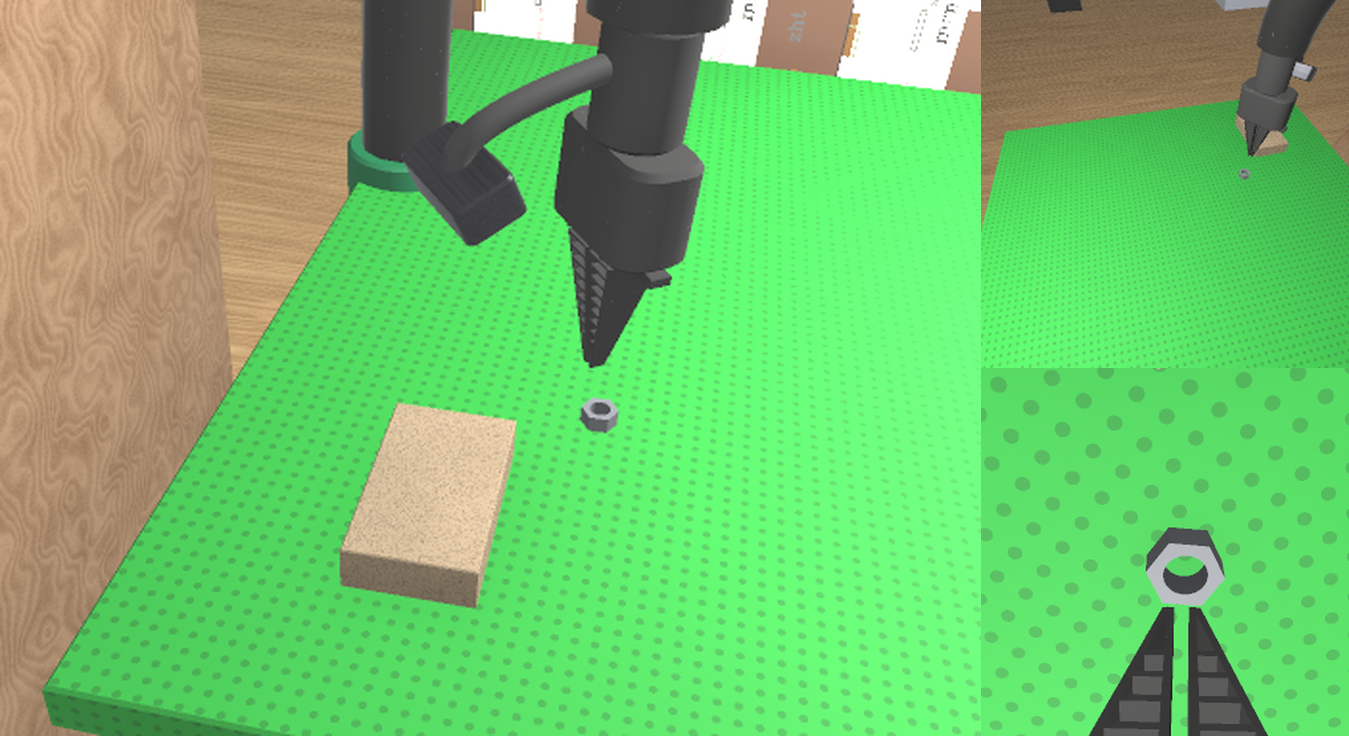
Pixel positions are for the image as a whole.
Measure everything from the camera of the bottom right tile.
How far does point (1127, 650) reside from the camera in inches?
8.27

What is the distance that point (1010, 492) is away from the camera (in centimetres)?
18.4

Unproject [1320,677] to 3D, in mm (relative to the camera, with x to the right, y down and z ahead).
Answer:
(50, 40, 216)

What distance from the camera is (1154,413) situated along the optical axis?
17.4cm

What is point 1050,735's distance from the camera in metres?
0.23

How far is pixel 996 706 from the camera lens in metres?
0.22

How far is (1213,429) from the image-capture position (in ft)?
0.58

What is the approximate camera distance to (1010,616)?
0.20 m

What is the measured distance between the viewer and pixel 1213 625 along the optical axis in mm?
206

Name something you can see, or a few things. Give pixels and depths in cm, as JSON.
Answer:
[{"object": "nut", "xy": [1190, 583], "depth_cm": 19.3}]
